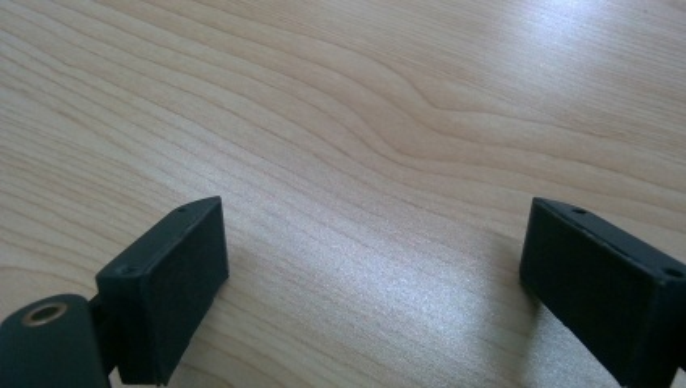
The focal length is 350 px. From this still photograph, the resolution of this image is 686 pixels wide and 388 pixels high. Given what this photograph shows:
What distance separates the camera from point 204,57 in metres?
0.142

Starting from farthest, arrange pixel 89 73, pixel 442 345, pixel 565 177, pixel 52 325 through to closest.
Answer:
1. pixel 89 73
2. pixel 565 177
3. pixel 442 345
4. pixel 52 325

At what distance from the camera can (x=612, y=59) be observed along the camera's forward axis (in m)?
0.140

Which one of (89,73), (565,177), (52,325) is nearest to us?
(52,325)

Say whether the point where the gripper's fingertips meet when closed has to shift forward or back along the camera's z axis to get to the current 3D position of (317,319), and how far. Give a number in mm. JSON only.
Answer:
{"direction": "back", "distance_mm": 17}

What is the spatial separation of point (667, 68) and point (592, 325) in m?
0.129

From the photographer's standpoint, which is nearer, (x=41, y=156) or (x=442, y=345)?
(x=442, y=345)

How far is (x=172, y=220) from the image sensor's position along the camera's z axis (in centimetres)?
7.7

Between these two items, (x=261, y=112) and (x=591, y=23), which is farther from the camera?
(x=591, y=23)

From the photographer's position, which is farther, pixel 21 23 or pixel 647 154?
pixel 21 23

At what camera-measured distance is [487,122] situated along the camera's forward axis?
0.412 ft

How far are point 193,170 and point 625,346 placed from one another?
4.68 inches

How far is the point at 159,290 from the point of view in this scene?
0.063m

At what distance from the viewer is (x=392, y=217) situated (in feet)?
0.356

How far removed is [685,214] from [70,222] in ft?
0.626

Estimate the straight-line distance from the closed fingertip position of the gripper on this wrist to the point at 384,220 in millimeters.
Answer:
6

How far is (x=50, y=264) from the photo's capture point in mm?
102

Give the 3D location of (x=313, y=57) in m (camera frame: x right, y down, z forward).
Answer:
(-0.011, -0.055, 0.141)

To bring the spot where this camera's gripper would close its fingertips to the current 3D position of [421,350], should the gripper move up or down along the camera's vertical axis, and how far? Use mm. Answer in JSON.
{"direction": "down", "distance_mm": 32}

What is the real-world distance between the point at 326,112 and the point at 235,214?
0.160 feet

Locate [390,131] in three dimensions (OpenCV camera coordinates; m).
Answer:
(0.017, -0.022, 0.124)

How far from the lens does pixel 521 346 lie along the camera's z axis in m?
0.091

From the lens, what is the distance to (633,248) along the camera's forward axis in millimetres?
63

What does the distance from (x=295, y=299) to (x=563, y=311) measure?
6.5cm

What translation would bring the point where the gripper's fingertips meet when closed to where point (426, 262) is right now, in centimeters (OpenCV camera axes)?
(1.6, 1.1, -1.0)

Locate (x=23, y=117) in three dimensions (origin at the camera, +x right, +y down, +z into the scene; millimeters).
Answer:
(-116, -28, 127)

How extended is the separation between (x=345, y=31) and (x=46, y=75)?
0.120 m
